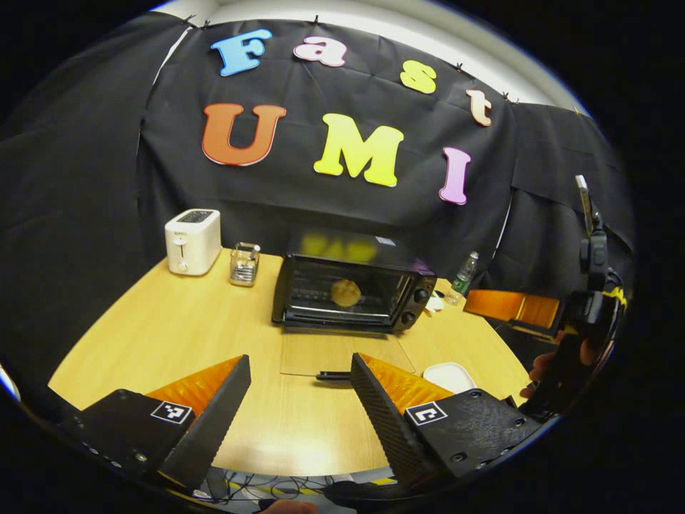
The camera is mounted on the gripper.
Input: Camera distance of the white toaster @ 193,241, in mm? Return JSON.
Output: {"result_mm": 480}
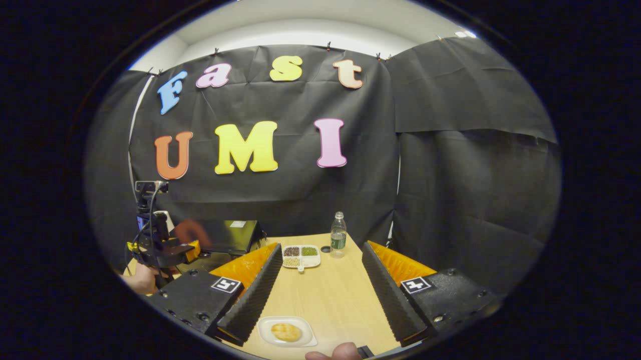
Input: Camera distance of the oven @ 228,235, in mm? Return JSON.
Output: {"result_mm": 434}
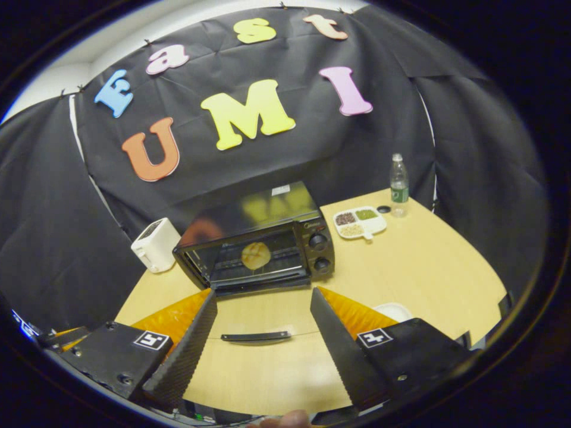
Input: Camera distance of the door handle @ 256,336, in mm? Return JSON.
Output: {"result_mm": 308}
